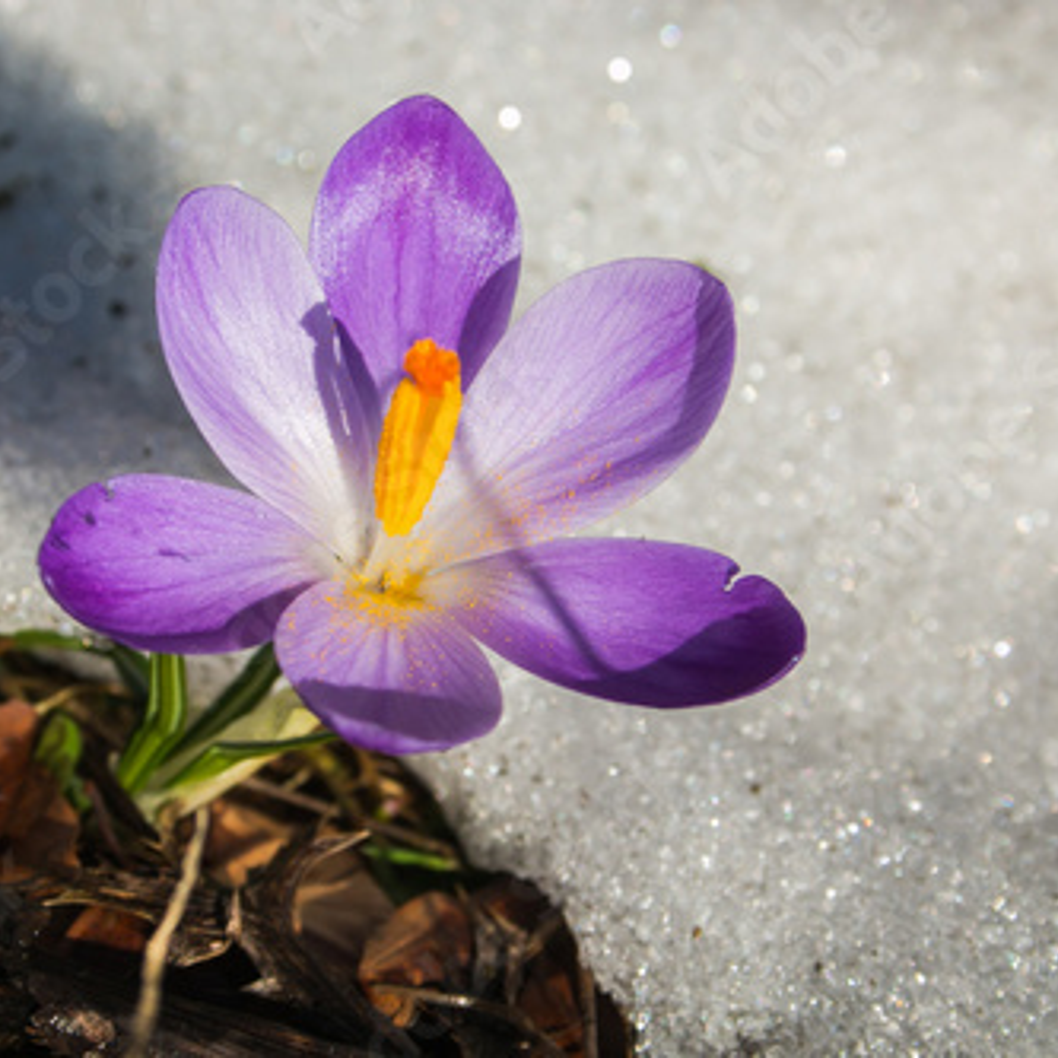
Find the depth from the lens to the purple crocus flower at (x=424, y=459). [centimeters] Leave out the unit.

20.5

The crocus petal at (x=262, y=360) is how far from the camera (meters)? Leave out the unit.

0.212

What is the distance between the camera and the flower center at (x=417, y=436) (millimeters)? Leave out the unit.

205

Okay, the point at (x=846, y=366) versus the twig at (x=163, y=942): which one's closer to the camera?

twig at (x=163, y=942)

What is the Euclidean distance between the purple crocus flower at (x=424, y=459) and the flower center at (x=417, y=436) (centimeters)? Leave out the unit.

0.2

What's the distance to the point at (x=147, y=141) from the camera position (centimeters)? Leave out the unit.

29.4

